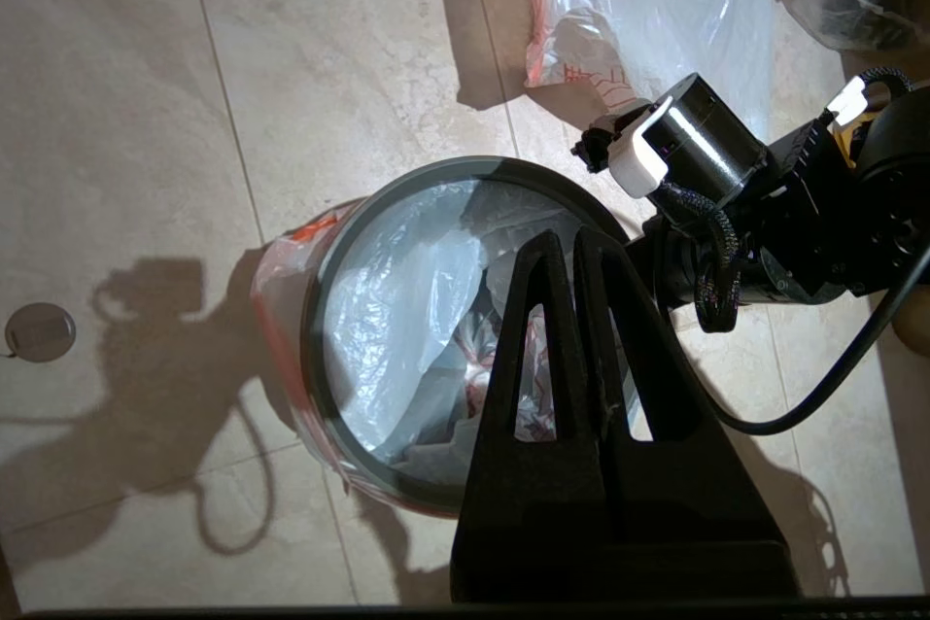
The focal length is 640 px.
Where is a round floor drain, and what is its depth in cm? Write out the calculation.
Position in the image: (42, 325)
Edges: (40, 303), (40, 361)
Size in the image = 361 − 303 = 58 px
Real size ≈ 5.9 cm
Depth = focal length × real size / size in the image = 640 × 5.9 / 58 = 65.1 cm
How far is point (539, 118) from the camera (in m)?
0.78
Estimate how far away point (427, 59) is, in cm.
74.6
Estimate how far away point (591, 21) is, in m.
0.51
